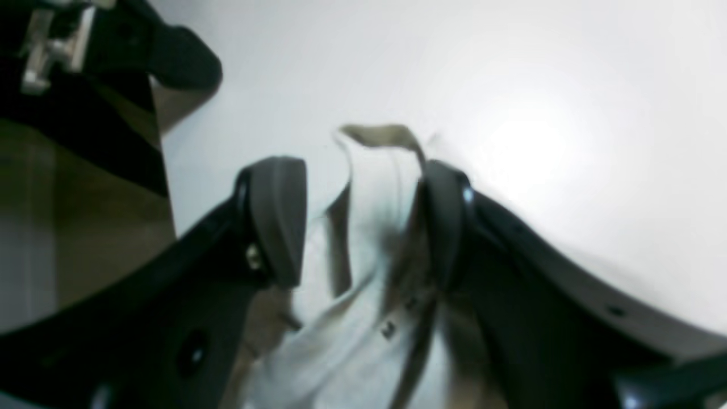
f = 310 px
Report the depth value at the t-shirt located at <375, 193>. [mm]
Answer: 161 millimetres
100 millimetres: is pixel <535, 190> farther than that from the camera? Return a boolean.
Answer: true
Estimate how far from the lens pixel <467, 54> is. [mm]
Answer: 192 millimetres
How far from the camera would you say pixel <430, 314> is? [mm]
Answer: 143 millimetres
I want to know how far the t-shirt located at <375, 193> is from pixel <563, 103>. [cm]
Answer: 11.8 centimetres
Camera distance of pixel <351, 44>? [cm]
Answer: 21.0 centimetres
